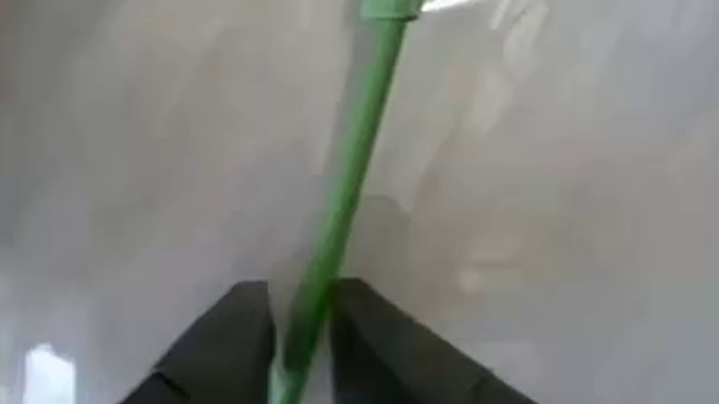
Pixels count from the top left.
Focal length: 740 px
Q: How far from the camera would you say the spot at (x=89, y=287) is?
A: 10.0 cm
Q: whats closer to the camera the spot at (x=153, y=393) or the spot at (x=586, y=37)
A: the spot at (x=153, y=393)
Q: What's the length of the vector from the spot at (x=336, y=228) to the spot at (x=153, y=393)?
A: 4.3 cm
